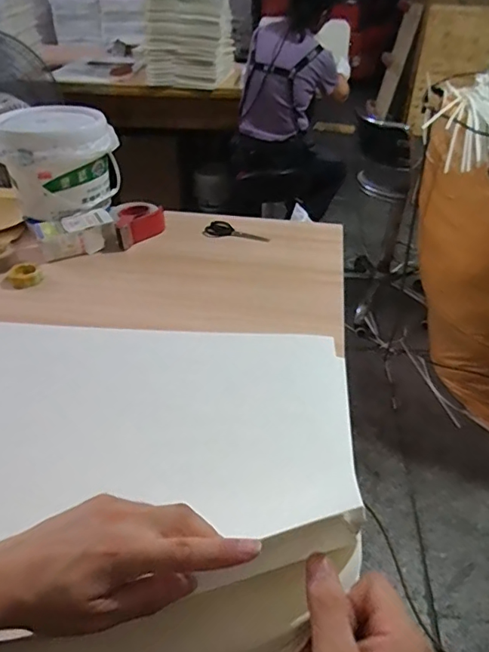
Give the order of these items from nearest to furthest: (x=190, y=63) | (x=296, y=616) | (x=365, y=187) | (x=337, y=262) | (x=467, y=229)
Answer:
(x=296, y=616) → (x=337, y=262) → (x=467, y=229) → (x=365, y=187) → (x=190, y=63)

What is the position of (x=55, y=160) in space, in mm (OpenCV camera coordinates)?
(-418, -366, 1096)

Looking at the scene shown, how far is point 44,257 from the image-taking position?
3.647ft

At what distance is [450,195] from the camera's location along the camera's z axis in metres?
1.512

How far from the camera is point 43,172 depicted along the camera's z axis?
43.48 inches

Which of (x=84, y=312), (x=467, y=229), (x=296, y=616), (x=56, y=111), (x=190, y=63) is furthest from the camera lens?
(x=190, y=63)

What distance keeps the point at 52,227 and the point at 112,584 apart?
96.6 cm

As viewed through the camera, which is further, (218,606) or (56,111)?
(56,111)

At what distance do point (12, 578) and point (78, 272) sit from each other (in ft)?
2.825

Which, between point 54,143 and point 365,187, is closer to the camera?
point 54,143

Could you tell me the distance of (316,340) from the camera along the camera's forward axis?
648mm

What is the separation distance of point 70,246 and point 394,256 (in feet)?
5.202

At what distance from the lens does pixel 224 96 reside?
2493 millimetres

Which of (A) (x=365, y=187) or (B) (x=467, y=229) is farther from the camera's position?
(A) (x=365, y=187)

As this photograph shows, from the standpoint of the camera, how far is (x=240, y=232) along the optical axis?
1.252m

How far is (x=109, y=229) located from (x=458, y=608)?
131.7cm

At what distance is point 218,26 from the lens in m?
2.353

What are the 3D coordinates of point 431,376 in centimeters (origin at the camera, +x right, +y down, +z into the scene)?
(76.3, 20.5, 202.3)

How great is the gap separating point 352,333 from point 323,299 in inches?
48.16

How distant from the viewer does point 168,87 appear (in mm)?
2532

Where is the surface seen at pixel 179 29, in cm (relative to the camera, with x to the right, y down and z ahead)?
(-30.7, -141.1, 236.0)

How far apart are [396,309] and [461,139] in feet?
3.124

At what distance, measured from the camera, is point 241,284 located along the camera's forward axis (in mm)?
1068
